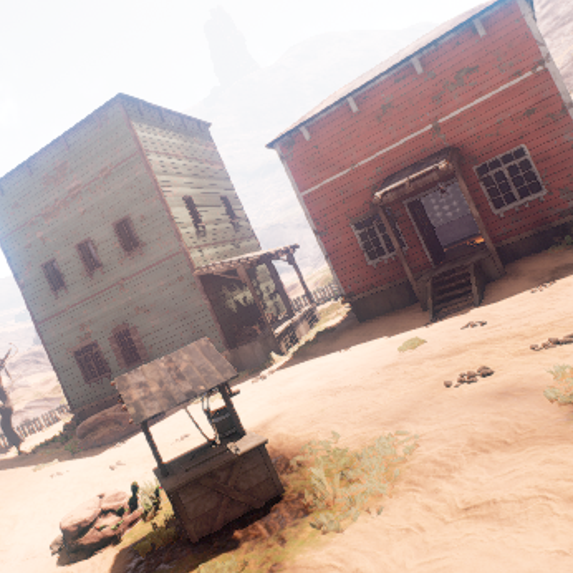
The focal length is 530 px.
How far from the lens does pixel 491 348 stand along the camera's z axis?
9979 millimetres

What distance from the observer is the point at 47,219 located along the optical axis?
2042 centimetres

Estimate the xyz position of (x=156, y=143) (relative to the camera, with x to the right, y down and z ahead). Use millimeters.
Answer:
(-5180, -5663, 20275)

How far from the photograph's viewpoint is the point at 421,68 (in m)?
16.6

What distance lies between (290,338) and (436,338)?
8007 mm

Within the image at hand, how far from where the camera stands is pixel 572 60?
4821 centimetres

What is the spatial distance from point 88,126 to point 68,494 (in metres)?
13.7

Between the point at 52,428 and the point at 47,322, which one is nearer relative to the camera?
the point at 47,322

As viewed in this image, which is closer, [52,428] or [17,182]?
[17,182]

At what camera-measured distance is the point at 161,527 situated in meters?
7.46

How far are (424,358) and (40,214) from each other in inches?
647

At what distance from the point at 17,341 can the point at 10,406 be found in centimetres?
5050

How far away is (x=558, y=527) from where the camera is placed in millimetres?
4683

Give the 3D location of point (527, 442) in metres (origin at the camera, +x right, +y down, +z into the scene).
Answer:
(2.50, 1.67, 6.16)

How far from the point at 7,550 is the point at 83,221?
13313 mm

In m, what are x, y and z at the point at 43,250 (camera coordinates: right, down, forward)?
(-10.11, -1.52, 20.69)

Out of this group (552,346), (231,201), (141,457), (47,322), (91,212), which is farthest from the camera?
(231,201)

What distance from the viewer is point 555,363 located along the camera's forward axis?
815cm

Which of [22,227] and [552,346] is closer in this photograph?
[552,346]

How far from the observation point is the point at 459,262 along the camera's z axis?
16.3 metres

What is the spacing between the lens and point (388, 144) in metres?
17.6

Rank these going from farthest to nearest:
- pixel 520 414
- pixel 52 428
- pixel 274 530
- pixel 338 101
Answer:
1. pixel 52 428
2. pixel 338 101
3. pixel 520 414
4. pixel 274 530

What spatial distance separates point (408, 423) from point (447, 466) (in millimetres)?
1570
